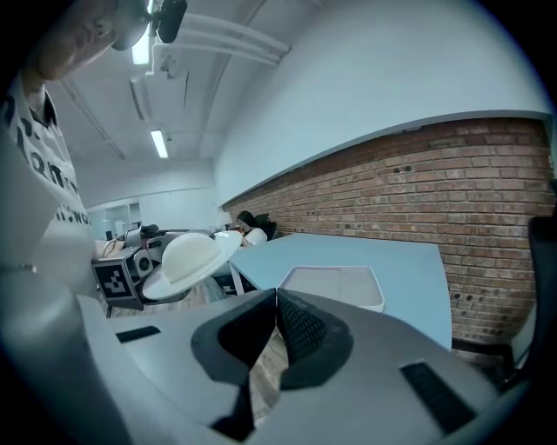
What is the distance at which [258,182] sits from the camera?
168.3cm

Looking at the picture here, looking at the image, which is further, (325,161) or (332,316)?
(325,161)

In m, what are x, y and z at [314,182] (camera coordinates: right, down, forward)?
(0.332, -0.392, 1.145)

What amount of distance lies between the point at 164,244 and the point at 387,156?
1.088 m

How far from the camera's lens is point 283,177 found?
1484 millimetres

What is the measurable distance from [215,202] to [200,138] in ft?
6.616

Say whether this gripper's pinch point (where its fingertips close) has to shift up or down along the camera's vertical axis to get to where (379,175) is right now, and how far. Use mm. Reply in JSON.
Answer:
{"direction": "up", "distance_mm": 377}

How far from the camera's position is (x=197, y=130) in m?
2.380

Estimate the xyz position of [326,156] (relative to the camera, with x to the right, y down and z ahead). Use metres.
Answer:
(0.404, -0.568, 0.985)

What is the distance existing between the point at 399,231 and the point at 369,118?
71.1 centimetres

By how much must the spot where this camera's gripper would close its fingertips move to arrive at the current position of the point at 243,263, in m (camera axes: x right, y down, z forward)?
(-0.198, 0.176, 0.632)

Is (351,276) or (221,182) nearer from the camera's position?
(351,276)

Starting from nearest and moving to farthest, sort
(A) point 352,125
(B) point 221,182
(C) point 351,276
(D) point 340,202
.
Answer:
(C) point 351,276
(A) point 352,125
(D) point 340,202
(B) point 221,182

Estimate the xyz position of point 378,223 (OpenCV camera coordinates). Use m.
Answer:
(0.677, -0.007, 0.766)

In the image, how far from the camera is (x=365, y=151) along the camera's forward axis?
0.734 metres

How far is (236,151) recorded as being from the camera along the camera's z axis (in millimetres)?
2142

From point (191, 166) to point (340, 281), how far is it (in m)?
4.931

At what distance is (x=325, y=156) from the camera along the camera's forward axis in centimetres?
99.2

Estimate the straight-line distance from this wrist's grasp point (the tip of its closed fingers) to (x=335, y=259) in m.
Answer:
0.594

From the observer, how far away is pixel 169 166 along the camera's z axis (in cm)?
328.9

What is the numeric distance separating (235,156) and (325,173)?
6.122 feet

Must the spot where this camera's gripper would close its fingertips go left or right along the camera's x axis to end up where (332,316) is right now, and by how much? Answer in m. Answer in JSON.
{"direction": "right", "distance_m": 0.039}

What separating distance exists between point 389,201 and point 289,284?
2.622ft

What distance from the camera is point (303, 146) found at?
0.994 m

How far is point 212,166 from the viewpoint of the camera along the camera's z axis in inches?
156.18

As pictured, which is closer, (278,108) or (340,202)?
(340,202)

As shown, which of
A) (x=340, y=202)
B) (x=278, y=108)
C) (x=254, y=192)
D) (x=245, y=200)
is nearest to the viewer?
(x=340, y=202)
